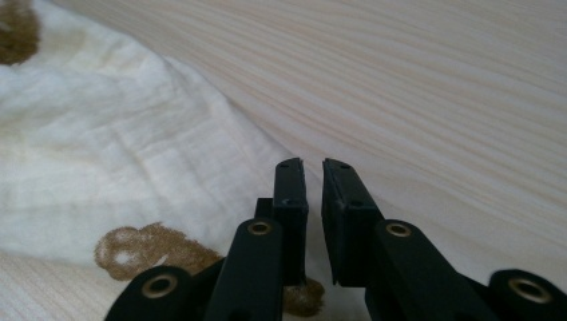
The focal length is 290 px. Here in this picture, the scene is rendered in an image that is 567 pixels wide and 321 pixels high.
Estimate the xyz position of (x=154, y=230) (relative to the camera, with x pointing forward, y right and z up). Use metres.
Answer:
(0.091, -0.040, -0.022)

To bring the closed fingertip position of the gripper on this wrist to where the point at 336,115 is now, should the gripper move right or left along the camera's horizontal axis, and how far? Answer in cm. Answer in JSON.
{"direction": "right", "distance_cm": 1.9}

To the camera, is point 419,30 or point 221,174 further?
point 419,30

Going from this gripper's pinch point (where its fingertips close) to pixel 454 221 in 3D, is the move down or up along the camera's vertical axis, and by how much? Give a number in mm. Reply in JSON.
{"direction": "down", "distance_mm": 18}

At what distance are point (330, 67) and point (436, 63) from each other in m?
0.06

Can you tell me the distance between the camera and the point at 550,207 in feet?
0.43

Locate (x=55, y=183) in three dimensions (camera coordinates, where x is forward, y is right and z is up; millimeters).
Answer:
(97, -76, -8)

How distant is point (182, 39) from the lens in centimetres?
17.2

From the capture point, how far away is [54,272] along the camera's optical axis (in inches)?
4.24

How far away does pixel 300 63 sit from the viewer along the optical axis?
0.546 ft

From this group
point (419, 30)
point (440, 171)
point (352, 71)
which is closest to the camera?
point (440, 171)

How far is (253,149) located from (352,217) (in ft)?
0.18

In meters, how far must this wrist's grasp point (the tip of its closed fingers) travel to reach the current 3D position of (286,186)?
0.03

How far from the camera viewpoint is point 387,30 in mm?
184

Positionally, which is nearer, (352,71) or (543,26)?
(352,71)

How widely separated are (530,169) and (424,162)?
52 mm

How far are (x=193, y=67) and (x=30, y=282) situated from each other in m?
0.12

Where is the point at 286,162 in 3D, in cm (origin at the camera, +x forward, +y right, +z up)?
(9.5, 0.1, 0.0)

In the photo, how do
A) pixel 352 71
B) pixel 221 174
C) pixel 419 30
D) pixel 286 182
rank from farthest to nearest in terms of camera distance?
1. pixel 419 30
2. pixel 352 71
3. pixel 221 174
4. pixel 286 182

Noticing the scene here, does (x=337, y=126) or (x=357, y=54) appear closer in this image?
(x=337, y=126)

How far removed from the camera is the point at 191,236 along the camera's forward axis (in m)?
0.09

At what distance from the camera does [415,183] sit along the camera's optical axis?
0.13m

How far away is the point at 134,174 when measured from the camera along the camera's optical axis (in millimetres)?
100

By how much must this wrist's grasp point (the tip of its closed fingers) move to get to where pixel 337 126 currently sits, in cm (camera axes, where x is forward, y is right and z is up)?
(3.5, 1.9, 2.6)

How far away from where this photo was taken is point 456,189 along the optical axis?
133mm

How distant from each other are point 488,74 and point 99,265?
21.2 cm

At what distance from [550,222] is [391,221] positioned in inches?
4.24
